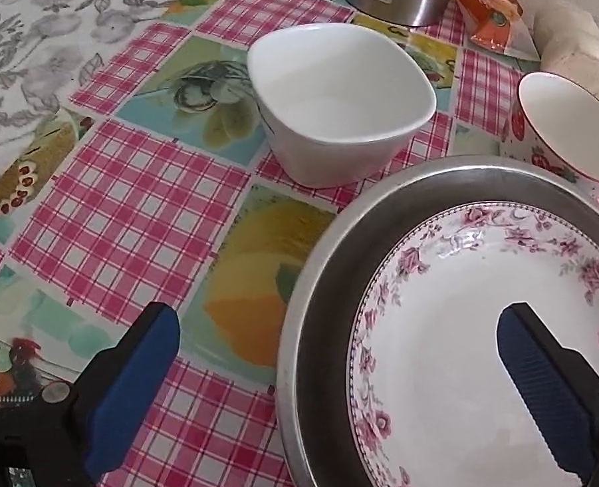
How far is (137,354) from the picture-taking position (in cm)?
8.8

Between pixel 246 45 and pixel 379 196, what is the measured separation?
22.2 centimetres

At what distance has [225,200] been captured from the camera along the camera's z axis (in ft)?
0.818

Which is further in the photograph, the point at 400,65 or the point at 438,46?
the point at 438,46

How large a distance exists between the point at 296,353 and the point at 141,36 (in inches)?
12.61

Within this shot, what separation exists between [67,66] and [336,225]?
0.292 meters

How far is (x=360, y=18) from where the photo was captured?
37.0 cm

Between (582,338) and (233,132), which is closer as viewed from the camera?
(582,338)

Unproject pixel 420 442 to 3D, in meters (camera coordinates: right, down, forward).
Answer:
(0.052, 0.091, 0.162)

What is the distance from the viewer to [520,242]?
0.665 feet

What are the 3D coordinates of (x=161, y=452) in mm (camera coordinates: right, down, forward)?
(-69, 104, 176)

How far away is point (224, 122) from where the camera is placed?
11.05 inches

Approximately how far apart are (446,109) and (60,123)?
313 millimetres

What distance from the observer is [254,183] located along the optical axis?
0.846ft

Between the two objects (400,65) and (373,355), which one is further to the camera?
(400,65)

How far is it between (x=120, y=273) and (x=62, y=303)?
0.040 metres

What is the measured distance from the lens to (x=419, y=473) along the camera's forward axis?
15.3cm

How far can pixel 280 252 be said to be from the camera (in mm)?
237

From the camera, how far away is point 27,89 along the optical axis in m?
0.277

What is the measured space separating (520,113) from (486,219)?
101 millimetres

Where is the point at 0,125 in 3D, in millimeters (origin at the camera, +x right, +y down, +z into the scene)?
(-247, -85, 257)

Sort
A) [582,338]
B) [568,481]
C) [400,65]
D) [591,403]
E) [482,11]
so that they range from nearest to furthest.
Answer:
1. [591,403]
2. [568,481]
3. [582,338]
4. [400,65]
5. [482,11]

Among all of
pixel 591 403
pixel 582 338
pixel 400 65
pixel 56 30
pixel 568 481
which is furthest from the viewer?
pixel 56 30
